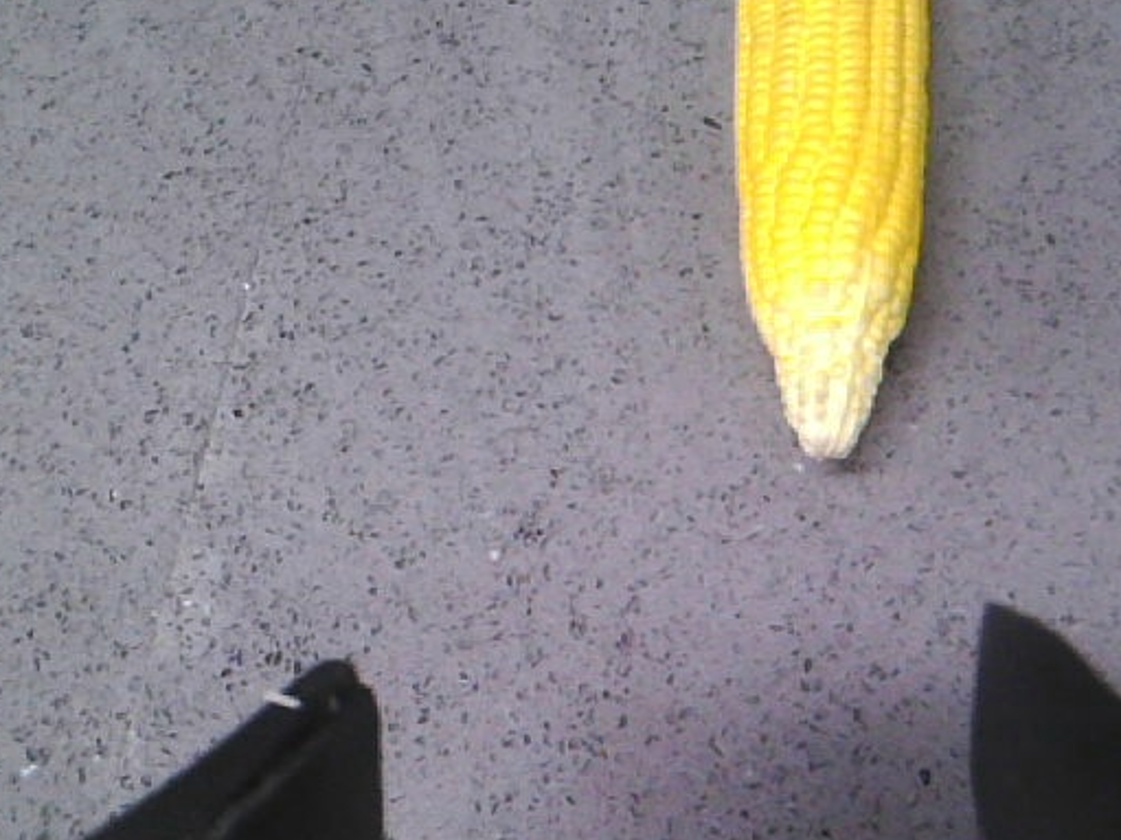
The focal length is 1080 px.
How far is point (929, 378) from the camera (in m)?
0.28
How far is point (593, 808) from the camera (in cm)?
23.1
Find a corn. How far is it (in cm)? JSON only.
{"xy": [832, 5], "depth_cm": 27.3}
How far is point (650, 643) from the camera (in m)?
0.25
